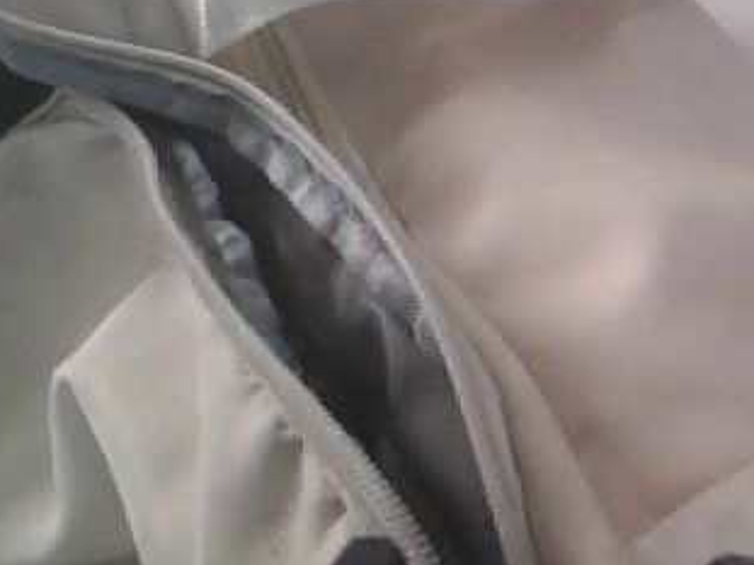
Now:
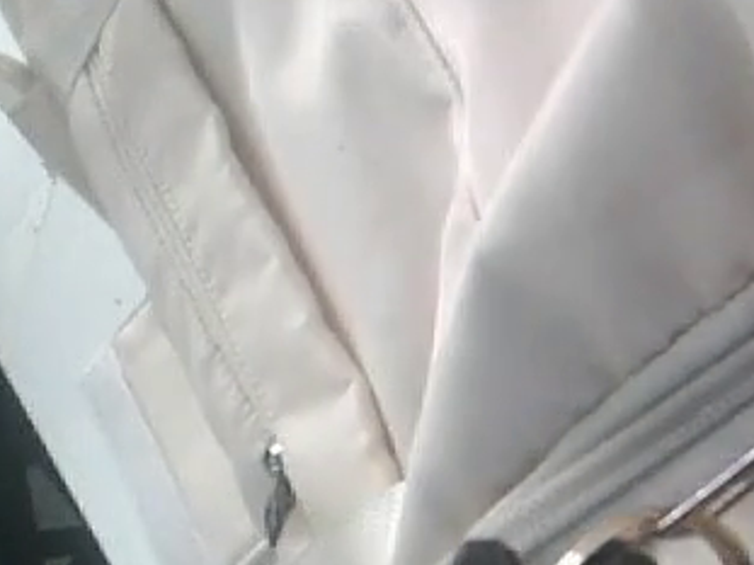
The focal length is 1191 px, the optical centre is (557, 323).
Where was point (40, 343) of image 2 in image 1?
out of view
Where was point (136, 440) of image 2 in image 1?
out of view
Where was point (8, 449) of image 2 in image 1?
out of view
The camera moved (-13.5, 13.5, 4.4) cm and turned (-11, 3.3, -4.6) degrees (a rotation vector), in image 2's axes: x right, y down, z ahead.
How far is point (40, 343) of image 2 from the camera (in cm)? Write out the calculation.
Match in image 1: out of view, so can't triangulate
Depth: about 46.3 cm
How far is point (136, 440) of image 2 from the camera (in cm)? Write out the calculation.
Match in image 1: out of view, so can't triangulate
Depth: about 43.0 cm
